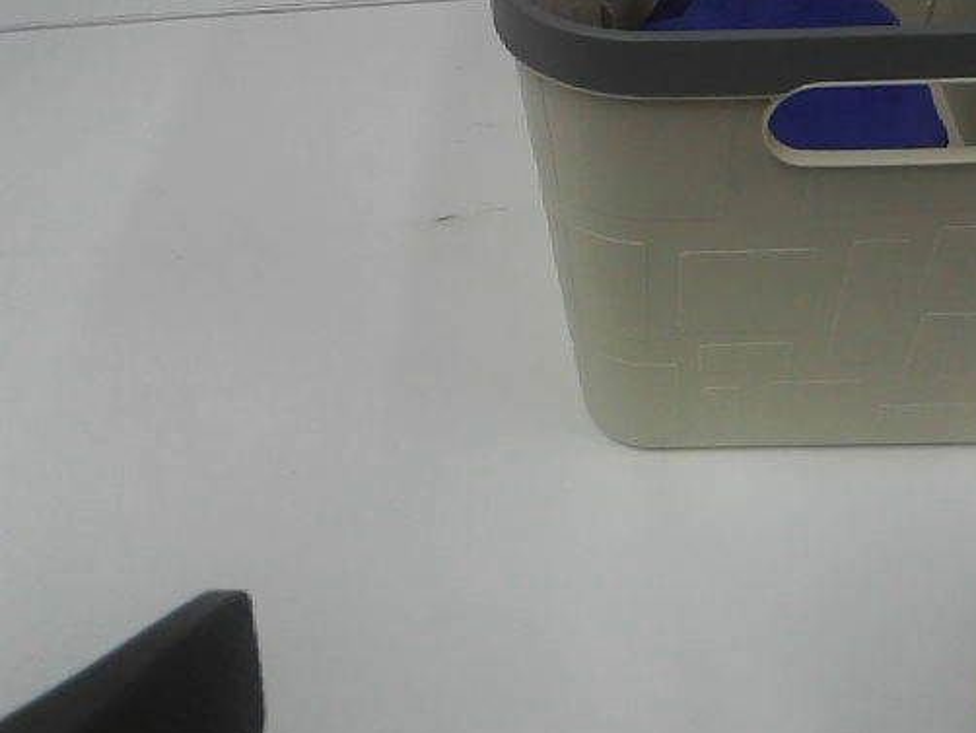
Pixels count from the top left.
The remaining forward travel before the fingers are even with the beige basket at x=856, y=259 is 21.9 centimetres.
Centering the tool tip on the beige basket at x=856, y=259 calls for a sideways translation of 8.3 centimetres to the right.
